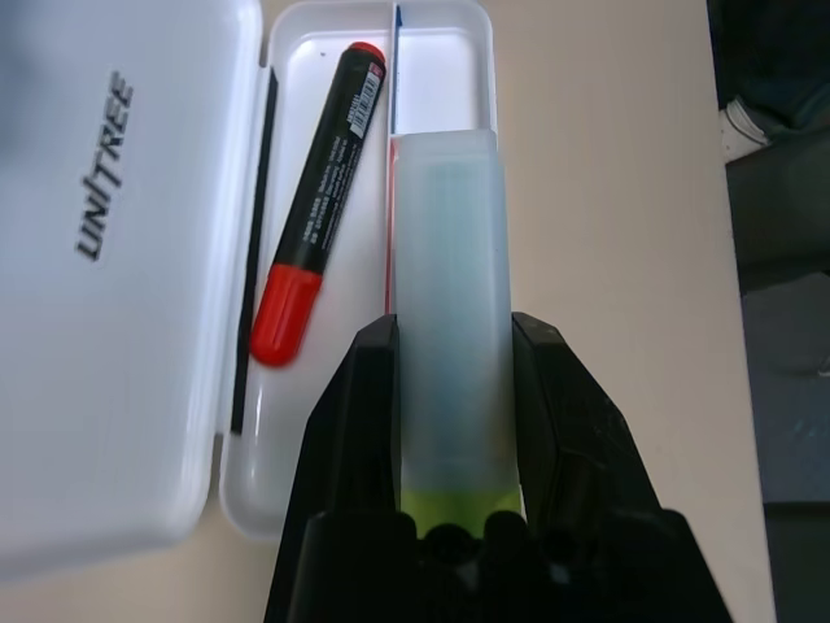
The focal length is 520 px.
[INFO] the red marker seen at (x=318, y=222) width, estimated: 17 millimeters
